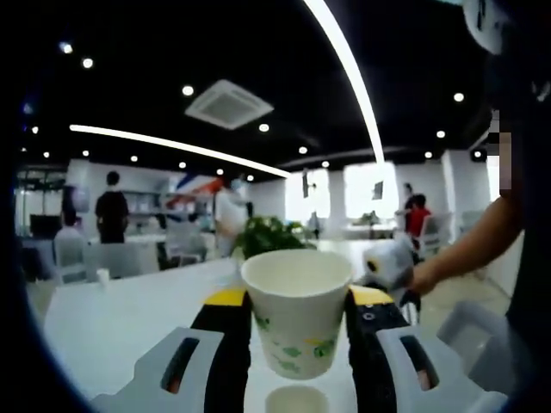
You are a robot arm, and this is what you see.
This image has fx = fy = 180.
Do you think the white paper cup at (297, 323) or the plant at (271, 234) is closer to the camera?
The white paper cup.

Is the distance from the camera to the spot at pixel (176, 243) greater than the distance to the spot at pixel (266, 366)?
Yes.

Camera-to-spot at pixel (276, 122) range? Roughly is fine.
3.3 metres.

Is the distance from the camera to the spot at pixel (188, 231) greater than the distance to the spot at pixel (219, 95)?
Yes.

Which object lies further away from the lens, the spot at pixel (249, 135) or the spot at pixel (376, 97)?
The spot at pixel (249, 135).

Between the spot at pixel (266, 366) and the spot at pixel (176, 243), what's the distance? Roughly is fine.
2.6 metres.

